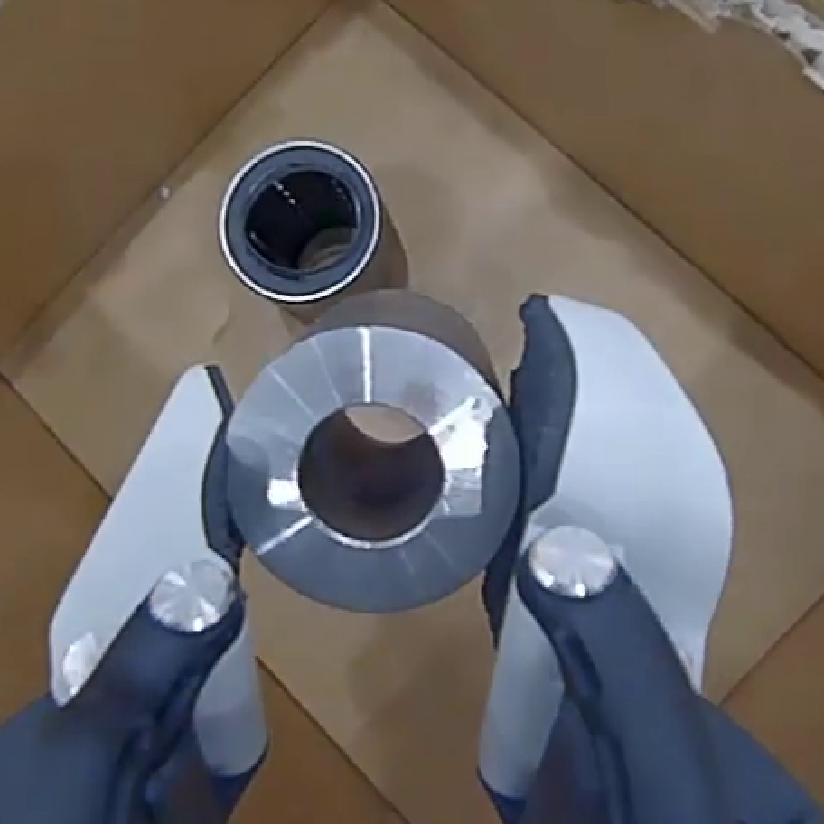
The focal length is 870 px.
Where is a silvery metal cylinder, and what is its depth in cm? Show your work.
Position in the image: (331, 486)
Edges: (321, 321), (420, 606)
Size in the image = √((420 - 321)² + (606 - 321)²) = 302 px
Actual size ≈ 3.7 cm
Depth = focal length × actual size / size in the image = 870 × 3.7 / 302 = 10.7 cm
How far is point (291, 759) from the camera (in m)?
0.280
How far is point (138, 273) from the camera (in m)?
0.343
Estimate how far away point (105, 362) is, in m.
0.341
